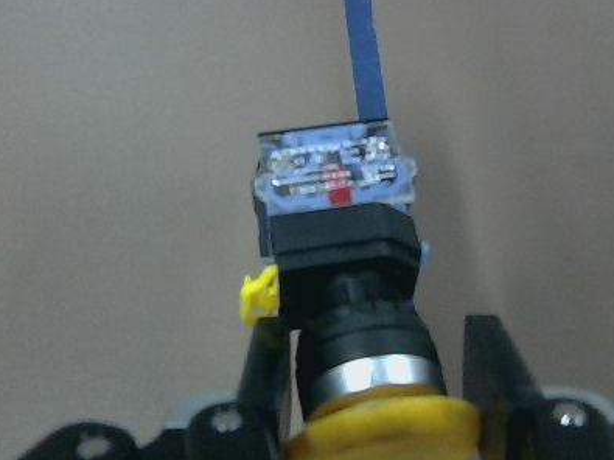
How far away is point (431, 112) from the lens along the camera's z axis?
240 millimetres

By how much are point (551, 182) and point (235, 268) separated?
104 mm

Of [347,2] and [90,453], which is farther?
[347,2]

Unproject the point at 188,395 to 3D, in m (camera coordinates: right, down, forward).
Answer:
(-0.034, 0.048, 0.217)

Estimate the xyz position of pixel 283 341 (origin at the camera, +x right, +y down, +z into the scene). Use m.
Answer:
(-0.005, 0.022, 0.147)

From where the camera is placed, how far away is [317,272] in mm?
149

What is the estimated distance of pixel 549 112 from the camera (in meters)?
0.239

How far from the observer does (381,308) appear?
0.145 meters

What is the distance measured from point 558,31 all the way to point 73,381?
0.642 ft

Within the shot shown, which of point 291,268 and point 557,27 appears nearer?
point 291,268

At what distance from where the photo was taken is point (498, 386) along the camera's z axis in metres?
0.126

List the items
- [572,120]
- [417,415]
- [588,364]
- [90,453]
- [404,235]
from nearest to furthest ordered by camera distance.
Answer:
[90,453] < [417,415] < [404,235] < [588,364] < [572,120]

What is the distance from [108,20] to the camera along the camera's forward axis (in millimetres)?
254

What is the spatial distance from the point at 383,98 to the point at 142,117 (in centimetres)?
8.1

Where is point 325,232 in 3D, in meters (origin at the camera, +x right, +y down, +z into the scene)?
(0.004, 0.000, 0.152)

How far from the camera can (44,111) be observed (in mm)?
245

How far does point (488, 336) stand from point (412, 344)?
0.017 metres

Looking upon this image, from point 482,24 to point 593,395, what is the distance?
129mm

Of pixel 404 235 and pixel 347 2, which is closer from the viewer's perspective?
pixel 404 235

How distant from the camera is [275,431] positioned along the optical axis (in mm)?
124

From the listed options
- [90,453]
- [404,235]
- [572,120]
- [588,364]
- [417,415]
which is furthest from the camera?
[572,120]

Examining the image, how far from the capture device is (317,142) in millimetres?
177

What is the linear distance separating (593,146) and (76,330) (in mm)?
173
